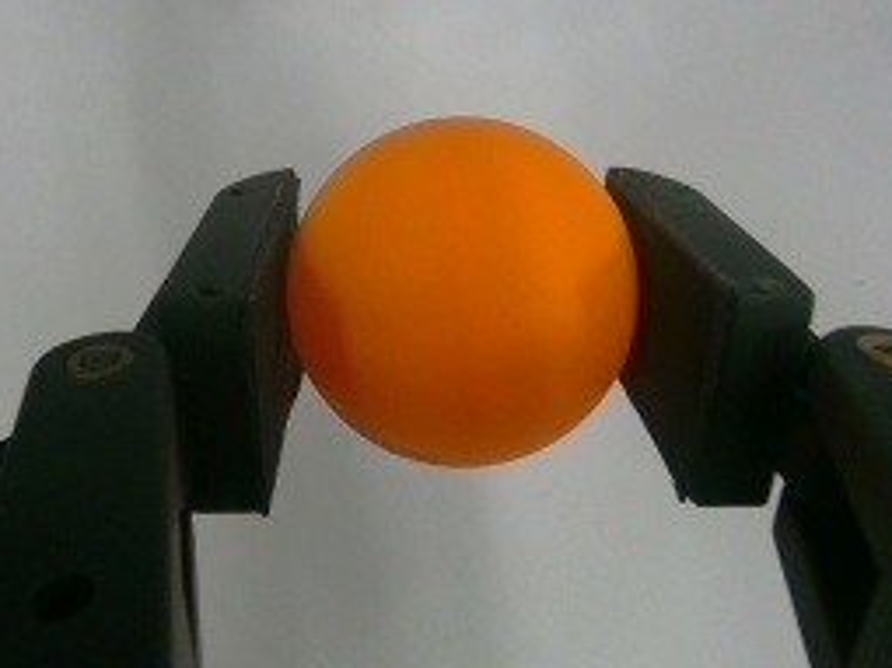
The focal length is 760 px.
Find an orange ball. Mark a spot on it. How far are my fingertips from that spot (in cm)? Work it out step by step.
Where the fingertips would meet: at (457, 292), depth ~ 11.2 cm
Orange ball: at (463, 260), depth ~ 8.4 cm
Forward = object depth - fingertip depth = 8.4 - 11.2 = -2.8 cm
Right of the fingertips ~ -0.2 cm
Down from the fingertips ~ -0.5 cm
Straight-line distance = sqrt(forward**2 + right**2 + down**2) = sqrt((-2.8)**2 + (-0.2)**2 + (-0.5)**2) = 2.9 cm
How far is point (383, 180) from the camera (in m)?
0.091
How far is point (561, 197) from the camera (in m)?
0.089
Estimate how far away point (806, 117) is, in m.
0.207
